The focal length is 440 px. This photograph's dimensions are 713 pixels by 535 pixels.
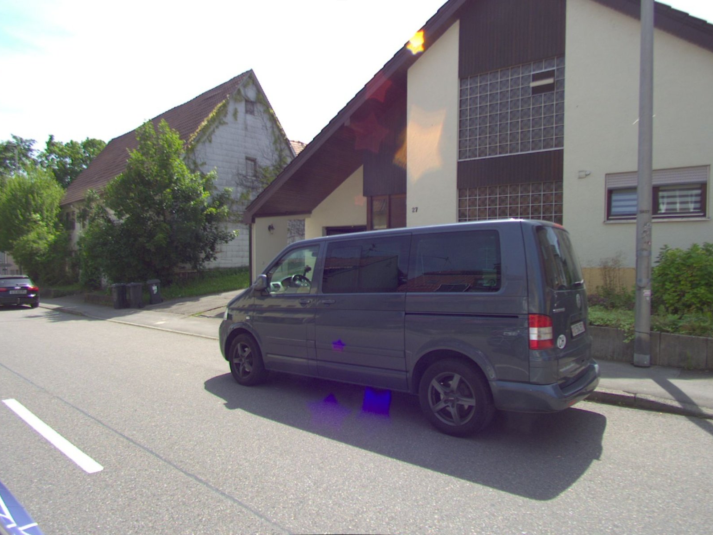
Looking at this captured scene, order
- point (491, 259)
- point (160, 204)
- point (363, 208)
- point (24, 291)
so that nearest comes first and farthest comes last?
point (491, 259) < point (363, 208) < point (160, 204) < point (24, 291)

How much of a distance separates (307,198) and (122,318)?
7.26 m

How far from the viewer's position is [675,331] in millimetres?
6187

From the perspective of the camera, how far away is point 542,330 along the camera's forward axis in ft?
11.8

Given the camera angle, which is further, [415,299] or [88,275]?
[88,275]

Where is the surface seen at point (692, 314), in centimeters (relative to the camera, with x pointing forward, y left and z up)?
(649, -481, -65)

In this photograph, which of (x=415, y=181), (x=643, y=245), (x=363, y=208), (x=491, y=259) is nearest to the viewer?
(x=491, y=259)

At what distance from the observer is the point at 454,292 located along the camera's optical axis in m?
4.01

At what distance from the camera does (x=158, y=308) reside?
16144 mm

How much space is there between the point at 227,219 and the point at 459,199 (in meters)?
13.3

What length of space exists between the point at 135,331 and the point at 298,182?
21.0ft

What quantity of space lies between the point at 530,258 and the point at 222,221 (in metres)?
19.3

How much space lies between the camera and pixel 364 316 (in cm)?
453

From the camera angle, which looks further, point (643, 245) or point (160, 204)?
point (160, 204)

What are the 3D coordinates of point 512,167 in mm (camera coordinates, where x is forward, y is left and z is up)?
(10558, -3676, 2284)

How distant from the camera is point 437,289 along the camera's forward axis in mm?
4127

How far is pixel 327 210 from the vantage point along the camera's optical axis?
16282 millimetres

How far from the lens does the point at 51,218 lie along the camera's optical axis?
87.8 feet

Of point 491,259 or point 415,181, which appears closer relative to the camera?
point 491,259

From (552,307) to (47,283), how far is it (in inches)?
1191

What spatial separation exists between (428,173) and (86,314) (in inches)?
506

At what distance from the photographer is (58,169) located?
58.6 m

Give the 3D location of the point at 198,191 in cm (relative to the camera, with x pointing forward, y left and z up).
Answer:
(1837, 658, 307)
